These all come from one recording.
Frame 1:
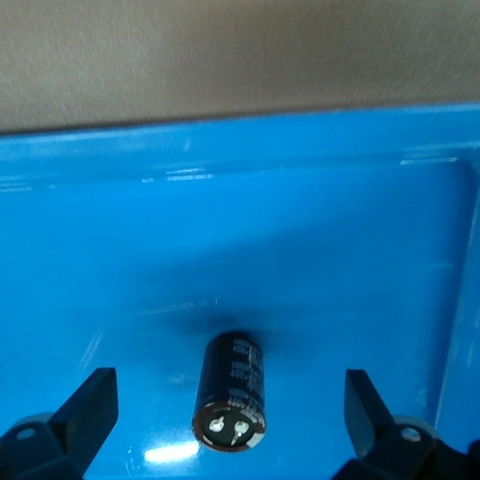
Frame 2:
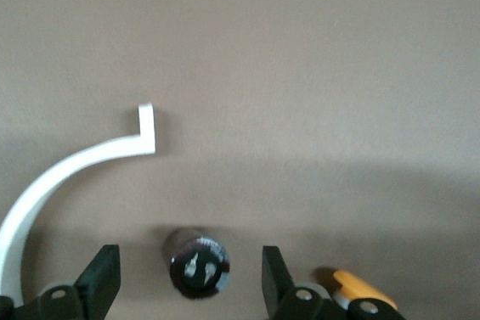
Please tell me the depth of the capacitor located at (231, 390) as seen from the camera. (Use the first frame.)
about 0.152 m
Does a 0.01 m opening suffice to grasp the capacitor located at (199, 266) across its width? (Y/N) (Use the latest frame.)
N
